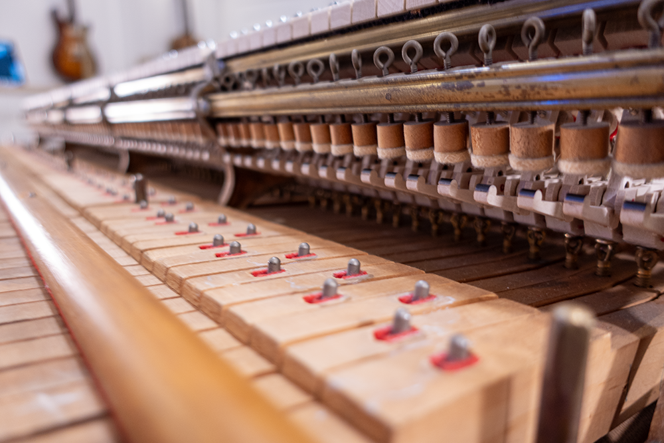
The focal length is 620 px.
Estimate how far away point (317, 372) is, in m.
0.121
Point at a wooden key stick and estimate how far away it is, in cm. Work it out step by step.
Pixel: (352, 317)
Edges: (251, 339), (494, 295)
Span in the image = sqrt((494 - 251)^2 + (339 - 295)^2) = 247 px
Physical span: about 5.6 cm
Distance from the camera = focal length * physical span / span in the image = 620 * 5.6 / 247 = 14.1 cm
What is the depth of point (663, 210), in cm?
15.0
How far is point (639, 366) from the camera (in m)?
0.158
